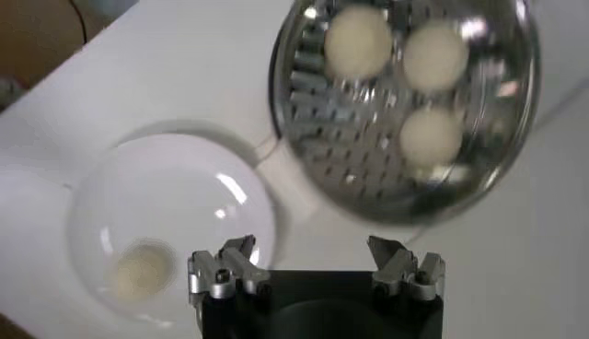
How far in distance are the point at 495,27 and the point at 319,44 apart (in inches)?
7.86

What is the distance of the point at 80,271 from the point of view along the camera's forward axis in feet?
1.532

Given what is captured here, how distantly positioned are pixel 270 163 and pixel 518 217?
51.6 cm

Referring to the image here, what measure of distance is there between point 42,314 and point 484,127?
698 mm

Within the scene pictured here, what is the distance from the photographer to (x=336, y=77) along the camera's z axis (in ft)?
1.153

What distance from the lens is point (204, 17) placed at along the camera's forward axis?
1.484 feet

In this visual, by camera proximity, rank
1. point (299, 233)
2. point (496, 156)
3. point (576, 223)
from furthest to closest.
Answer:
point (576, 223)
point (299, 233)
point (496, 156)

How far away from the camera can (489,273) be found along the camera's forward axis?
61.6cm

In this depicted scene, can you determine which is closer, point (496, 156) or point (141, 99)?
point (496, 156)

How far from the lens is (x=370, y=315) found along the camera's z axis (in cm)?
13.1

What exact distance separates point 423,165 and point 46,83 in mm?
529

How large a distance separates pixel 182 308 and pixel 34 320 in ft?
0.737

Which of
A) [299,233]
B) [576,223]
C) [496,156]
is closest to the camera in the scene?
[496,156]

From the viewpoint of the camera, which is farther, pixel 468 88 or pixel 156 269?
pixel 156 269

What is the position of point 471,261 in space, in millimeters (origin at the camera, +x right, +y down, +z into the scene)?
(351, 182, 604)

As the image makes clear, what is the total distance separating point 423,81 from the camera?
34.2cm

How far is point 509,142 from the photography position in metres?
0.330

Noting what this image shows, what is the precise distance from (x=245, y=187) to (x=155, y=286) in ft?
0.689

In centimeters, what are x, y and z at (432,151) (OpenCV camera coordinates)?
(15.9, -2.3, 35.7)

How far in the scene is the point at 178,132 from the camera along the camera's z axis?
0.470 meters

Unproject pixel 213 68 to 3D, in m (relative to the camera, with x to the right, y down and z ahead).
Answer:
(-0.130, -0.158, 0.465)

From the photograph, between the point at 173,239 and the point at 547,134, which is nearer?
the point at 173,239

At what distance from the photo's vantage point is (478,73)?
35.7 cm
